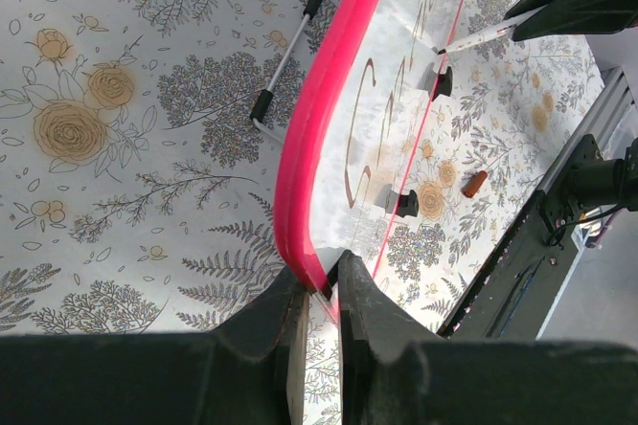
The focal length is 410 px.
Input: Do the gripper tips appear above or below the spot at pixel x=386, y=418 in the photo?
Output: above
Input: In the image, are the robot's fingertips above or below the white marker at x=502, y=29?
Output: below
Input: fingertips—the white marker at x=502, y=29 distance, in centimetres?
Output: 25.8
